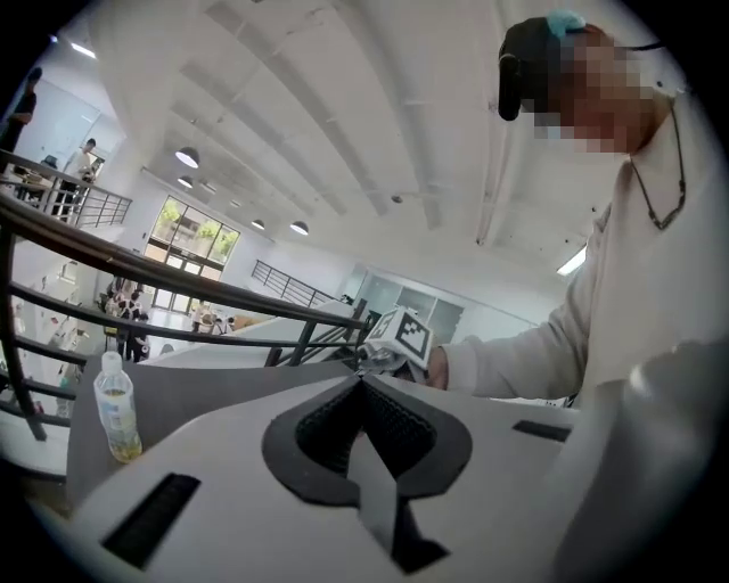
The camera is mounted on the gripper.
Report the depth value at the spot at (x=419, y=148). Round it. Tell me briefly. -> From the viewpoint of this photo, the spot at (x=419, y=148) is 221 centimetres away.
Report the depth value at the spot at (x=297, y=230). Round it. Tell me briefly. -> From the viewpoint of this photo, the spot at (x=297, y=230) is 448 centimetres away.
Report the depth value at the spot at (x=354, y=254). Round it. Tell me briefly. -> From the viewpoint of this photo, the spot at (x=354, y=254) is 510 centimetres away.
